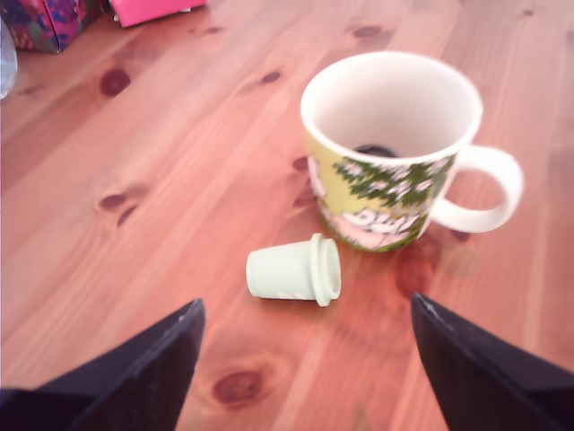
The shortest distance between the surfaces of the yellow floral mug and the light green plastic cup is 0.013 meters.
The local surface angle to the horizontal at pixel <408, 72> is 64°.
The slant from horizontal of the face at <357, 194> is 86°.
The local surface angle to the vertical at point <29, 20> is 1°.
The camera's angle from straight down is 38°.
